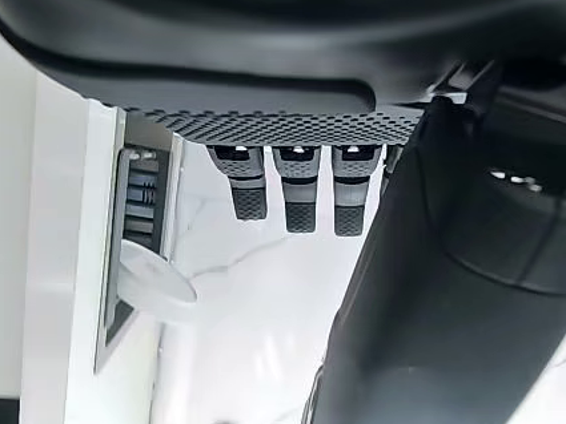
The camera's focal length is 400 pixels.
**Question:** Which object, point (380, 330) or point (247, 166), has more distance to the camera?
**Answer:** Probably point (247, 166).

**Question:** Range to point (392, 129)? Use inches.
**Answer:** 3.5 inches, roughly.

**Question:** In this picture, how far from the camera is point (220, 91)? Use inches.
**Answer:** I'd say 2.7 inches.

